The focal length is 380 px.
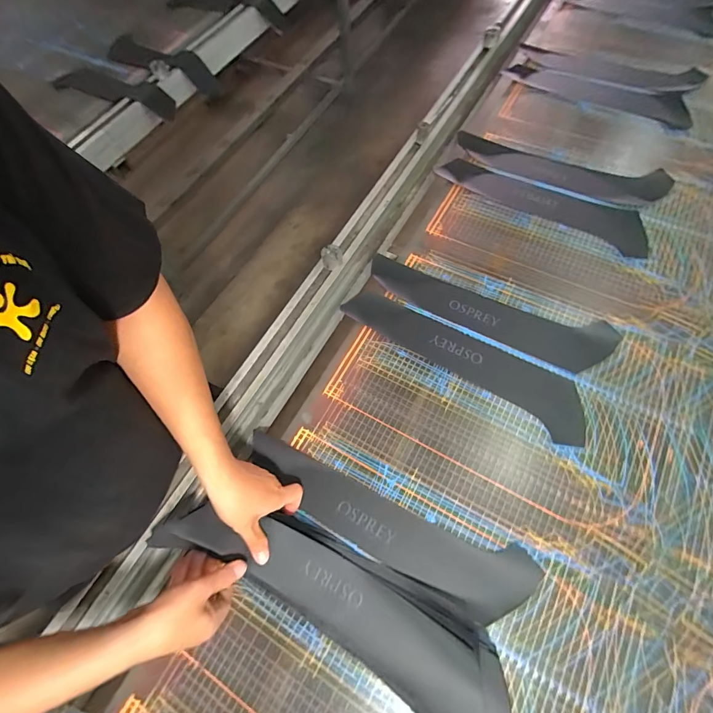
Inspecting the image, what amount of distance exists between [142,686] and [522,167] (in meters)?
1.107

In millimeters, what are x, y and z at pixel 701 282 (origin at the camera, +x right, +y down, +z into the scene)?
(627, -135, 690)

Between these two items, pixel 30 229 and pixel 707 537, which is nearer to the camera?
pixel 30 229

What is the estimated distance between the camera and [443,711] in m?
0.435

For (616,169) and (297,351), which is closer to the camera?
(297,351)

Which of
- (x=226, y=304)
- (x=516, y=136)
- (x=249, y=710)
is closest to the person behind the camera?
(x=249, y=710)

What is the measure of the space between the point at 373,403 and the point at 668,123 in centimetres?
97.2

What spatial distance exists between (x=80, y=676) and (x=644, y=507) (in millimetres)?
689

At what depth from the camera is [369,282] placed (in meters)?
0.712

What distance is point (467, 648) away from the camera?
0.455 meters

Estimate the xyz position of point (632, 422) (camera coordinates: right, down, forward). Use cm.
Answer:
(42.6, 10.1, 58.7)

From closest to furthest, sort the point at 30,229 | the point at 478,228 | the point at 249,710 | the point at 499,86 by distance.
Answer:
the point at 30,229 → the point at 249,710 → the point at 478,228 → the point at 499,86

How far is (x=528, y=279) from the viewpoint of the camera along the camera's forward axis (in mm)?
706

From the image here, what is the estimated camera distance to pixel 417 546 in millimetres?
528

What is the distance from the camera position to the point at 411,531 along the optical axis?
53.8 centimetres

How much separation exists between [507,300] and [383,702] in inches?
24.35

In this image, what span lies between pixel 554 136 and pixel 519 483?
775mm

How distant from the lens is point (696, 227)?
75.2cm

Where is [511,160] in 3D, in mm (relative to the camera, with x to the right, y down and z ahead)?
(344, -435, 843)

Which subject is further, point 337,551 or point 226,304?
point 226,304

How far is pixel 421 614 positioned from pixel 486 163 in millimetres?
854

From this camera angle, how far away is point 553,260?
28.71 inches

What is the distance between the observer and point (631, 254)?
0.721m
